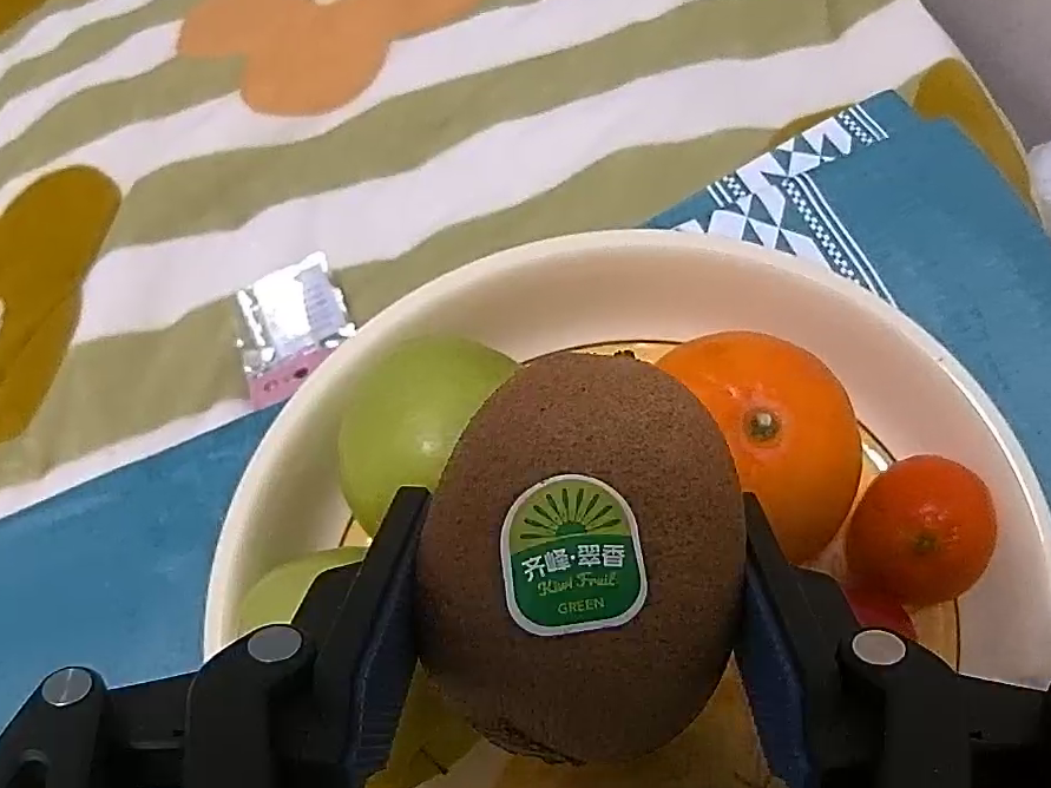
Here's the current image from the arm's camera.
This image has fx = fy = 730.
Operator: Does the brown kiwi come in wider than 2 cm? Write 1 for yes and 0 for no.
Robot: 1
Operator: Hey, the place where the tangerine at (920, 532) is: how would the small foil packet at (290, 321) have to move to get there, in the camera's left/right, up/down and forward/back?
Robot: 25.4 cm to the right, 4.7 cm down, 28.0 cm back
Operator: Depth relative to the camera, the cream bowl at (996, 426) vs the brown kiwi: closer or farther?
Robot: farther
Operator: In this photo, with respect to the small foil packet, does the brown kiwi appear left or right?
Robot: right
